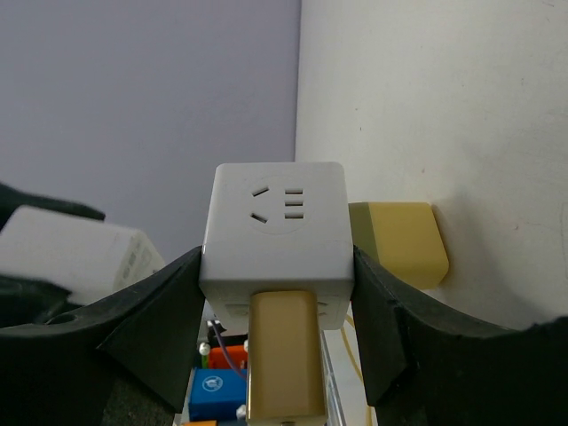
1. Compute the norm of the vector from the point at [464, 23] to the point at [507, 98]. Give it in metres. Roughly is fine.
Around 0.05 meters.
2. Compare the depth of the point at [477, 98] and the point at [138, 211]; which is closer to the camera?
The point at [477, 98].
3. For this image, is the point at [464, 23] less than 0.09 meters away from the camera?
No.
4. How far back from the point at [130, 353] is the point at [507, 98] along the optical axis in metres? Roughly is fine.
Around 0.04 meters.
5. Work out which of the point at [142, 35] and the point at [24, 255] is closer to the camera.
The point at [24, 255].
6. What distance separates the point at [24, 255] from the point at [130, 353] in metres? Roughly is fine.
Around 0.10 meters.
